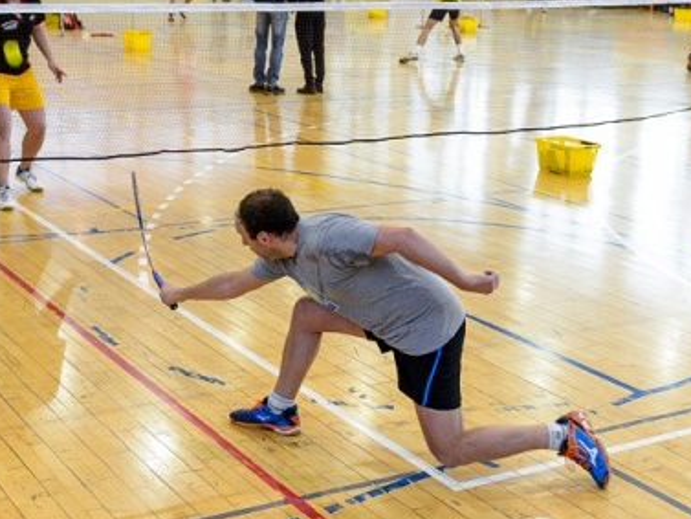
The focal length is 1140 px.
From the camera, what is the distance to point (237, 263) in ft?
29.2

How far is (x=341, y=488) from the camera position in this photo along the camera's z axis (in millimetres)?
5461

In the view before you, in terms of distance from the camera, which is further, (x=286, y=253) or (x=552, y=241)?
(x=552, y=241)

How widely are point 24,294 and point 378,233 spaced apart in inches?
153

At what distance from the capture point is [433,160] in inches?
502

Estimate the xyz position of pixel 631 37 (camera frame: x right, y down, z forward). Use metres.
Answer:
(6.22, -4.84, 25.09)

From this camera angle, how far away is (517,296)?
27.3 ft

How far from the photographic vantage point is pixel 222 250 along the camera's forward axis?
917 centimetres

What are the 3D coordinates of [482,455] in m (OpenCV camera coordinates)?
(0.64, 0.92, 5.40)

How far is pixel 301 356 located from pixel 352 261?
3.02 ft

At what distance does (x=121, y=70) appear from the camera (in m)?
18.1

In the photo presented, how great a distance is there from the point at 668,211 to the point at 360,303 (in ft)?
21.5

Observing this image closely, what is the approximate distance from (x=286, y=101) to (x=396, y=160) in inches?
133

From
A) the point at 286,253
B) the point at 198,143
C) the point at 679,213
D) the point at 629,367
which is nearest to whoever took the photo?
the point at 286,253

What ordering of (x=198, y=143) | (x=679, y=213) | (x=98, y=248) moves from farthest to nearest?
(x=198, y=143)
(x=679, y=213)
(x=98, y=248)

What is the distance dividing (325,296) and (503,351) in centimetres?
237

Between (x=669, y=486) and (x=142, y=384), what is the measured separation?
2.94 metres

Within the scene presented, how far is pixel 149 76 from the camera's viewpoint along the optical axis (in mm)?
17335

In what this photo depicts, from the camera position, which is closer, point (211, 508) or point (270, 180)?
point (211, 508)

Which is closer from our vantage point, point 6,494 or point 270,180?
point 6,494

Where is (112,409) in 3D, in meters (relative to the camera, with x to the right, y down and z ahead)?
(-1.28, 0.82, 6.20)

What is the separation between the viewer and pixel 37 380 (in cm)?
654

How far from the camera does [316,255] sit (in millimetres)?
5057
